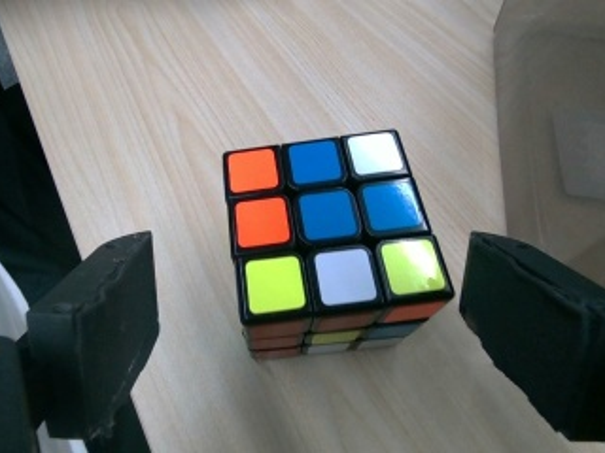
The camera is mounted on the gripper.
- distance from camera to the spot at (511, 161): 19.8 cm
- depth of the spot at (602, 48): 23.4 cm
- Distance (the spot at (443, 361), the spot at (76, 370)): 13.2 cm
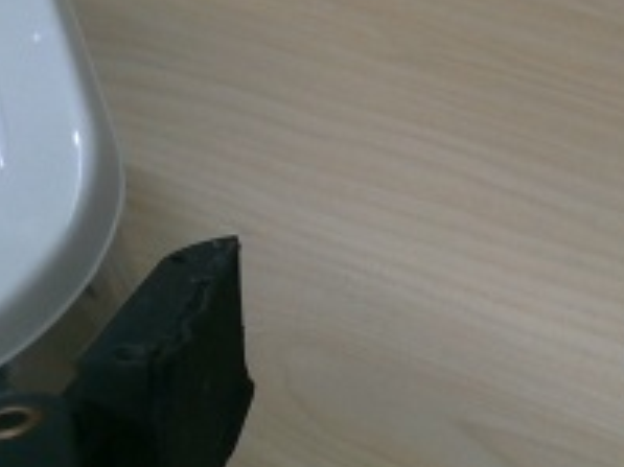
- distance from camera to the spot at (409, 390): 24.1 cm
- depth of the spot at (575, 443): 22.6 cm
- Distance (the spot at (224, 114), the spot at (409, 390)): 15.1 cm
